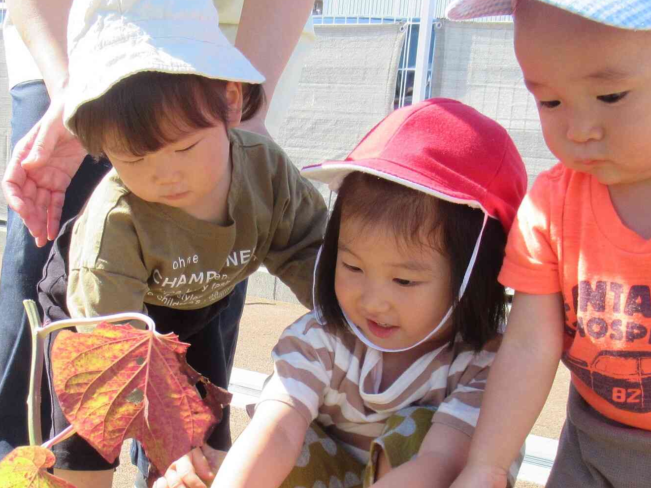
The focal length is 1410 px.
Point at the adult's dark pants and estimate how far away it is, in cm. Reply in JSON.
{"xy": [26, 288], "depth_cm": 150.6}
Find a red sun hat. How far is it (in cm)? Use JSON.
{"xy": [440, 157], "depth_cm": 123.3}
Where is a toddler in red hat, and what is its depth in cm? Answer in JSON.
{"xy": [371, 384], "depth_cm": 128.9}
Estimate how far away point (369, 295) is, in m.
1.232
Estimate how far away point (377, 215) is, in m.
1.229
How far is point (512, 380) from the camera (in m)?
1.166
